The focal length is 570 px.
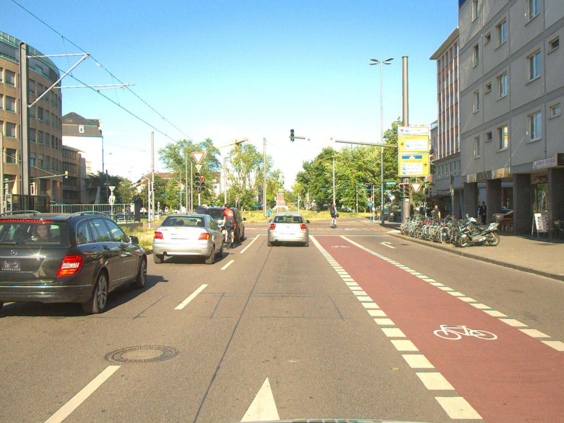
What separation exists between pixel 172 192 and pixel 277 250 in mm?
59220

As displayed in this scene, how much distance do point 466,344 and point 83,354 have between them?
435 cm

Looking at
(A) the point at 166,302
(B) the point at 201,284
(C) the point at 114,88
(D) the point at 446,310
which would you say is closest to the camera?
(D) the point at 446,310

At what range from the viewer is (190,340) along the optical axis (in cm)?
690

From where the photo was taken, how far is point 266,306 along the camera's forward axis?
9271 mm

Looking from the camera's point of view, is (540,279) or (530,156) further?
(530,156)

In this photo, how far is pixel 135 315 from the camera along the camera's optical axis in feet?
27.9

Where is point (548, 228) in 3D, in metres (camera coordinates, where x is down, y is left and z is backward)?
(0.75, -12.40, -25.99)

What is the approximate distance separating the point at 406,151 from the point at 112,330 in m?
34.0

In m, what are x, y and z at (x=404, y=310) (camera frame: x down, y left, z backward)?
(1.48, -1.94, -8.93)

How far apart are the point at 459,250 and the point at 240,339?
1608cm

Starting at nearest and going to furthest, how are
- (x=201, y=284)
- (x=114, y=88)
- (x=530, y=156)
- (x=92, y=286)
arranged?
(x=92, y=286) → (x=201, y=284) → (x=114, y=88) → (x=530, y=156)

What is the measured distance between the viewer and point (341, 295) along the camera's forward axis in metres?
10.4

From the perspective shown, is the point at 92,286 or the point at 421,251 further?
the point at 421,251

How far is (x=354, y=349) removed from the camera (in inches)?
252

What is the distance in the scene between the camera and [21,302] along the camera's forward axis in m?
8.33

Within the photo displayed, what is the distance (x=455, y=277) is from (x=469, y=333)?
6.55 metres

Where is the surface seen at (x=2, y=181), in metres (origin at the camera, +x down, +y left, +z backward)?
(-3.65, 35.72, -74.61)

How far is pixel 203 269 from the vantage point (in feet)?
49.7

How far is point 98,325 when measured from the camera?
303 inches

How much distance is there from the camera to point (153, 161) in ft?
242

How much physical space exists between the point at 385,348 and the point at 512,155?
1038 inches
